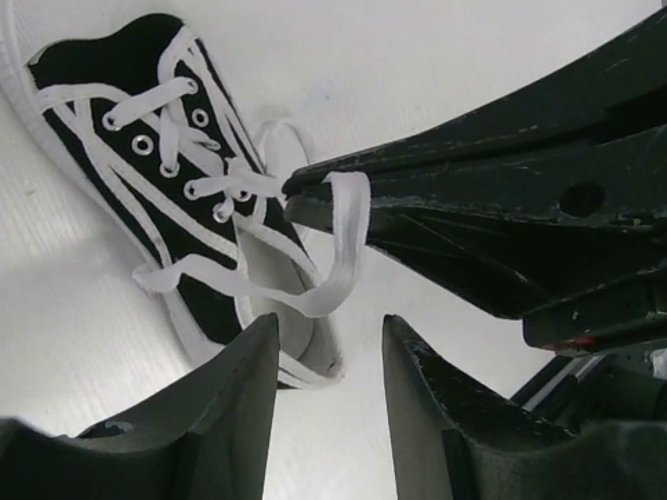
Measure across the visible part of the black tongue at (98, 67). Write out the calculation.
Physical size ~ 6.0 cm
Edges: (37, 86), (167, 46)
Size in pixels = sqrt((167 - 37)**2 + (86 - 46)**2) = 136 px
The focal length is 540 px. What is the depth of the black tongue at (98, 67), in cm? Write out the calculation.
Depth = focal length * physical size / size in pixels = 540 * 6.0 / 136 = 23.8 cm
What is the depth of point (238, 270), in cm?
24.2
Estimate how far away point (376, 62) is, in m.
0.375
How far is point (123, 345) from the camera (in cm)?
29.0
